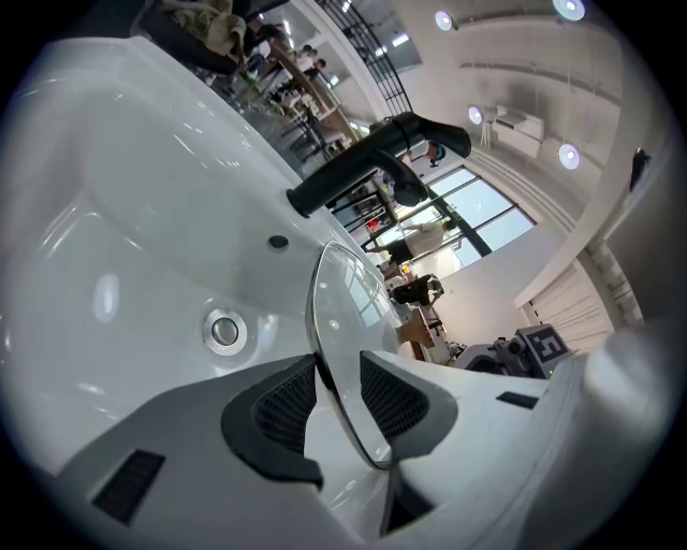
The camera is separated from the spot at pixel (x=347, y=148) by 16 cm.
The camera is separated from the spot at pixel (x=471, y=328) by 249 cm.
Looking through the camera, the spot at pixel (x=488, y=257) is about 273 cm away.
